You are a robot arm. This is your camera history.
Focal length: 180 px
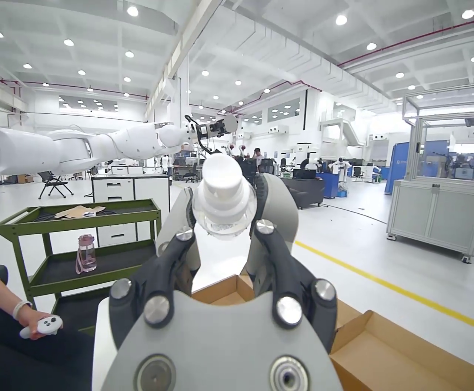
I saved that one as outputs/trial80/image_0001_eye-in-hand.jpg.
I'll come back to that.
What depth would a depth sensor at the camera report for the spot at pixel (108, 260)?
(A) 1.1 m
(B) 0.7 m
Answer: (A) 1.1 m
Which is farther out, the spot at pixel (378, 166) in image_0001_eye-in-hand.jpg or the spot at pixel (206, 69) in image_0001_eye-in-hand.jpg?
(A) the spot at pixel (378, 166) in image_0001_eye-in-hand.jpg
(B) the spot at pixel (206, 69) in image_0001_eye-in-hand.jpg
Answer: (A) the spot at pixel (378, 166) in image_0001_eye-in-hand.jpg
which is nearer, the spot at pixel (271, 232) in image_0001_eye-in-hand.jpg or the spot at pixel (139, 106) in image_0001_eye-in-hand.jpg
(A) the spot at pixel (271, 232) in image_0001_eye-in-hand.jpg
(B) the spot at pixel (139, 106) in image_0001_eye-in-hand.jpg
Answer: (A) the spot at pixel (271, 232) in image_0001_eye-in-hand.jpg
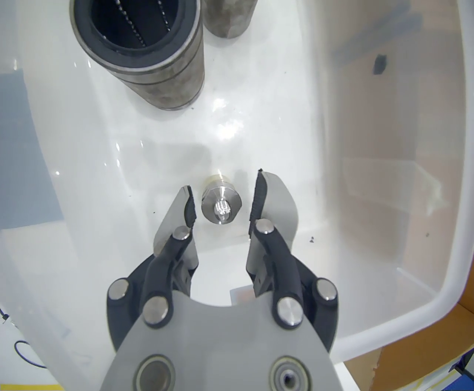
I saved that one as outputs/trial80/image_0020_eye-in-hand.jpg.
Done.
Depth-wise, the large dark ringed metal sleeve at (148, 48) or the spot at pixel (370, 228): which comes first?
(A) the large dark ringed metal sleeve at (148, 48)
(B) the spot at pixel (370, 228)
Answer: (A) the large dark ringed metal sleeve at (148, 48)
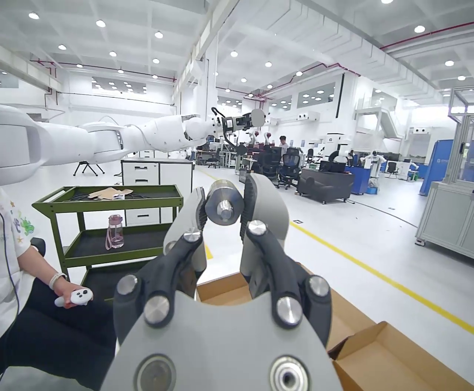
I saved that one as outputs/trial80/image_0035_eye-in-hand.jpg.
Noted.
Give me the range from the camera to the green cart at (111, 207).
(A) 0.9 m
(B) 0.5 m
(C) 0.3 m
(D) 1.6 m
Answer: (A) 0.9 m
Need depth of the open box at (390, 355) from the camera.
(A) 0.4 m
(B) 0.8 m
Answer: (A) 0.4 m
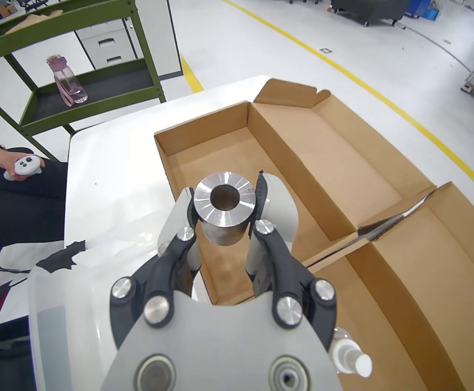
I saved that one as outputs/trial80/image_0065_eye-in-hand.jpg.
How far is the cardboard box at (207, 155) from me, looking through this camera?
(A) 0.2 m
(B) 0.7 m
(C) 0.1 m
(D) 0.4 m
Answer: (D) 0.4 m
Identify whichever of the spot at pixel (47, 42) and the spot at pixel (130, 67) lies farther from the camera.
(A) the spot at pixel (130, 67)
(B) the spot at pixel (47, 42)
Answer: (B) the spot at pixel (47, 42)
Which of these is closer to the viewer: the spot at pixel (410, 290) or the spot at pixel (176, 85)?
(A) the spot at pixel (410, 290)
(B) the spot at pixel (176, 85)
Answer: (A) the spot at pixel (410, 290)
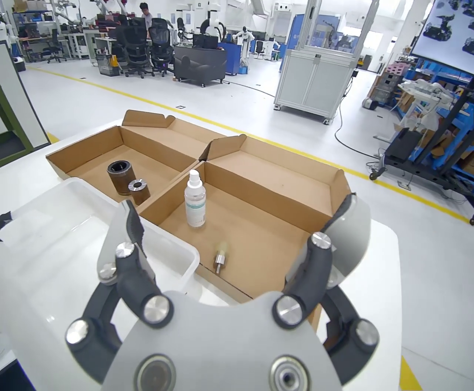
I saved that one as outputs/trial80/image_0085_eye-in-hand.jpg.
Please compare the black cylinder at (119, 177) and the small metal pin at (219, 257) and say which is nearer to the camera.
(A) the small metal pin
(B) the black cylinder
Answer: (A) the small metal pin
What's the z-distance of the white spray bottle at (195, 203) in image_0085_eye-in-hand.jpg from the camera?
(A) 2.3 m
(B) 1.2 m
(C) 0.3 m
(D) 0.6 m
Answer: (C) 0.3 m
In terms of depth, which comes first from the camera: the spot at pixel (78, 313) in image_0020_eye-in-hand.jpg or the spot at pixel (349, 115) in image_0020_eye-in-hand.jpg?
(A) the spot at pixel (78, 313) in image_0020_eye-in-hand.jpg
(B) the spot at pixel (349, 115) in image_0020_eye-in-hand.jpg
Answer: (B) the spot at pixel (349, 115) in image_0020_eye-in-hand.jpg
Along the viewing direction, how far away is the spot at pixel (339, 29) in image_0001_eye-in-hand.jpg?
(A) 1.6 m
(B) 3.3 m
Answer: (B) 3.3 m
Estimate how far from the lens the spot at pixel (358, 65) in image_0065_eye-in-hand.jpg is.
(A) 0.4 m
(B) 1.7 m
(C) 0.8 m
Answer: (B) 1.7 m
